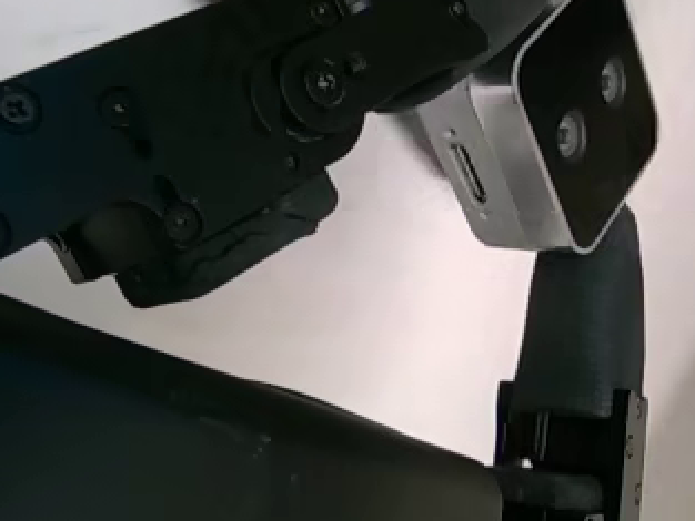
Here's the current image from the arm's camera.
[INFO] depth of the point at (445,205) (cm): 36.0
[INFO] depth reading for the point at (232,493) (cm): 6.7
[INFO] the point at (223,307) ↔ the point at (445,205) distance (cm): 11.7
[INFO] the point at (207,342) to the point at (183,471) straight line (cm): 22.1
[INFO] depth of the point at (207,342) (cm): 28.2
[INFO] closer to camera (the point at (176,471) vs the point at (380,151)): point at (176,471)
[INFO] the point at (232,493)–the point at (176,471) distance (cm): 0.5
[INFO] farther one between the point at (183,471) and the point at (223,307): point at (223,307)
